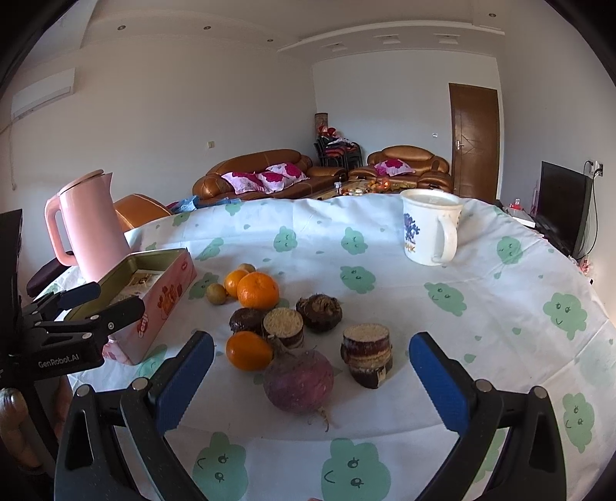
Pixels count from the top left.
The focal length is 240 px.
**what depth is the oranges @ (256,289) at
Report lengths in mm.**
The camera is 250mm from the oranges @ (256,289).

**The counter @ (501,307) is how far from the camera in mm?**
Depth: 212mm.

**Can you estimate how far the counter @ (501,307) is from the oranges @ (256,289) in mm?**
Best guess: 291mm.

**How far from the camera would you say the surface at (213,446) is in mm?**
Its depth is about 126mm.

